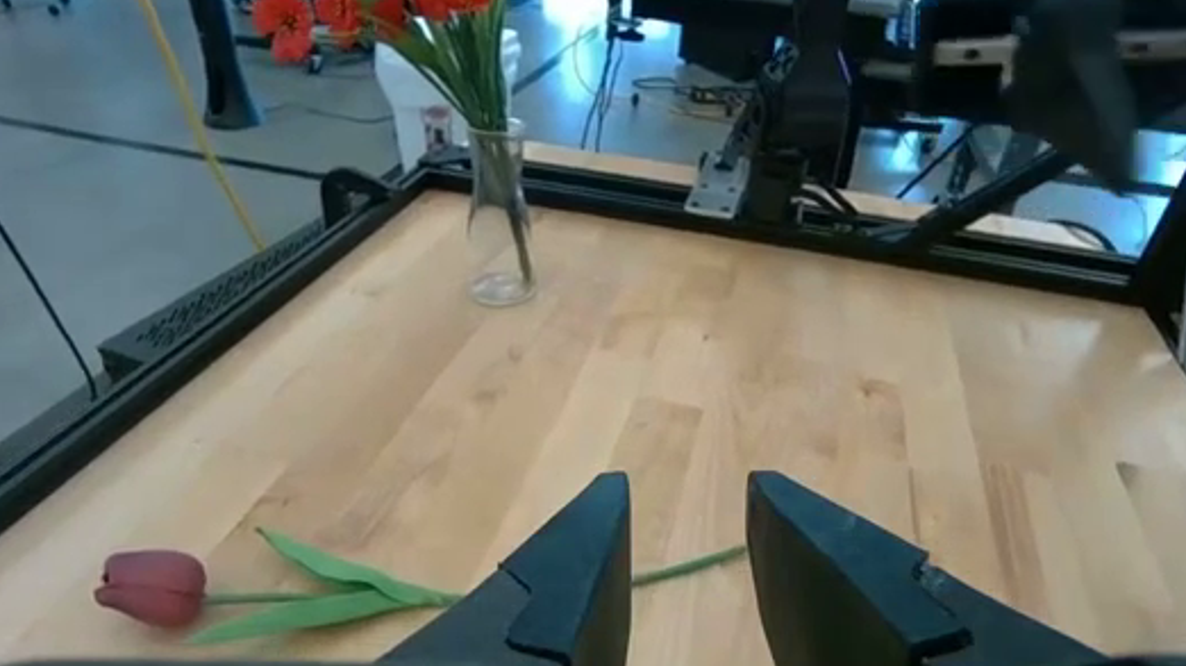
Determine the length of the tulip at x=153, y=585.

approximately 4.9 cm

